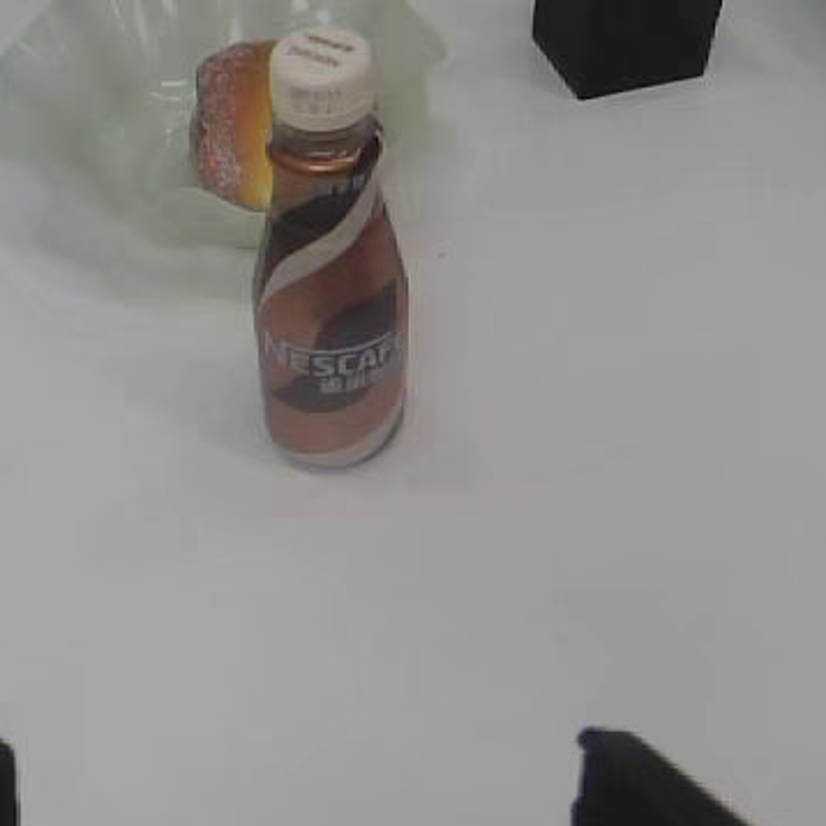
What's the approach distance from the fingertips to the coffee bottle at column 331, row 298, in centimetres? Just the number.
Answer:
28.8
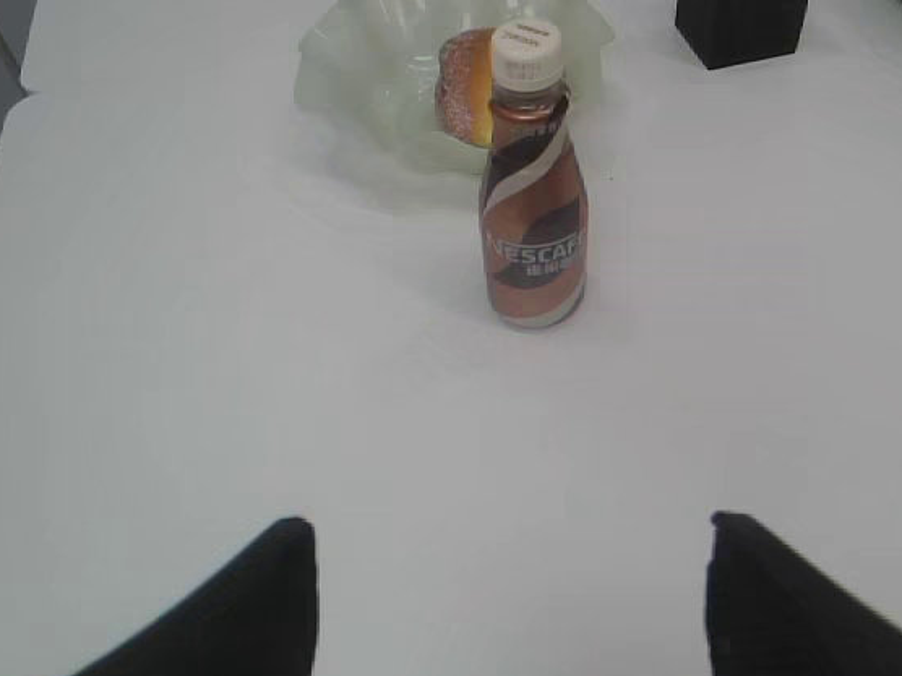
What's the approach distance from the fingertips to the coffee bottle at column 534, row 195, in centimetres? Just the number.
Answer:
28.7
